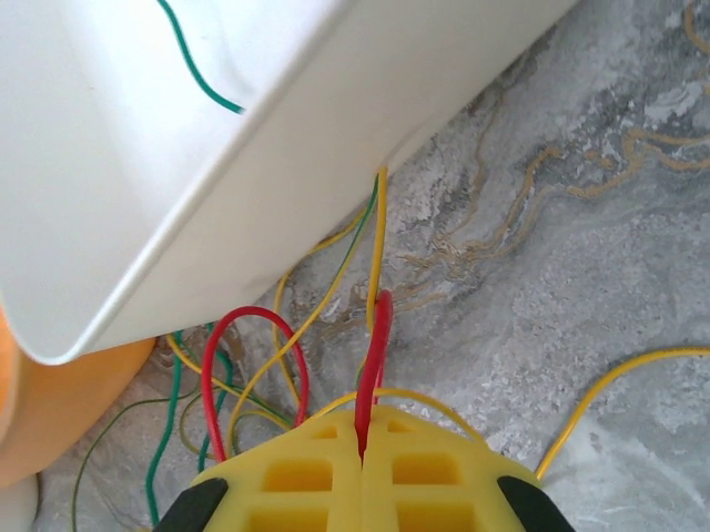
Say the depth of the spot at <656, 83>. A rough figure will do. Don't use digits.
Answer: ten centimetres
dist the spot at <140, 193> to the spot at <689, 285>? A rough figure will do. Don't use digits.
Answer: twenty-three centimetres
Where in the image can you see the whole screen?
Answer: not in view
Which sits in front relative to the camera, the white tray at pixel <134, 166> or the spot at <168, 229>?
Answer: the spot at <168, 229>
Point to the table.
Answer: <577, 277>
